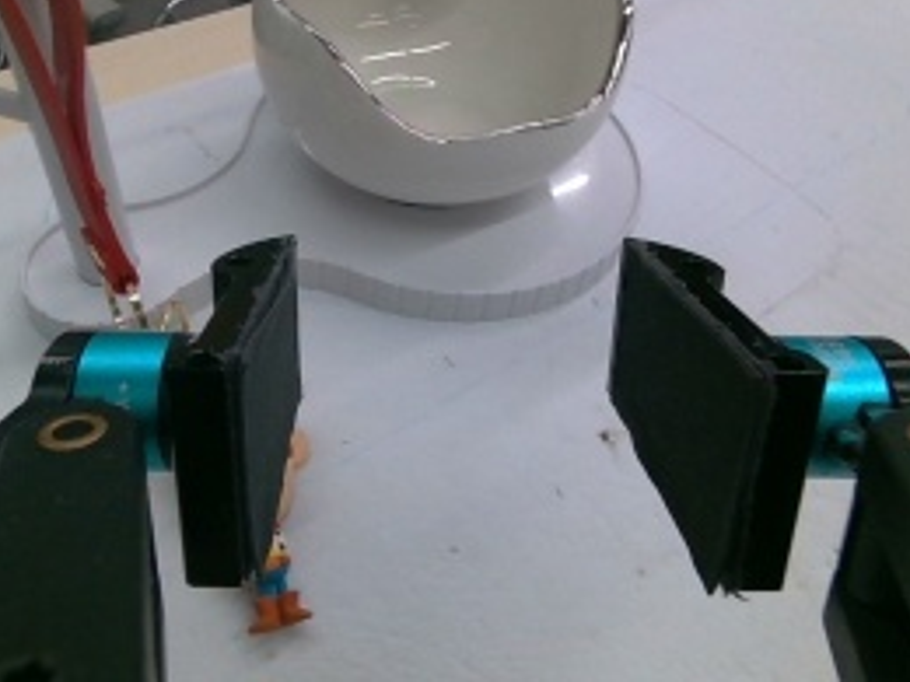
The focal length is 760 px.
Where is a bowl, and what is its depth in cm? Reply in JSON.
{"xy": [449, 36], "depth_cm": 32.2}
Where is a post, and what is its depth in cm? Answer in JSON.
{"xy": [96, 201], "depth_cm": 20.1}
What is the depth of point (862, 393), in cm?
7.6
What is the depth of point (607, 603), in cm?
21.2
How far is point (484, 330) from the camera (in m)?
0.274
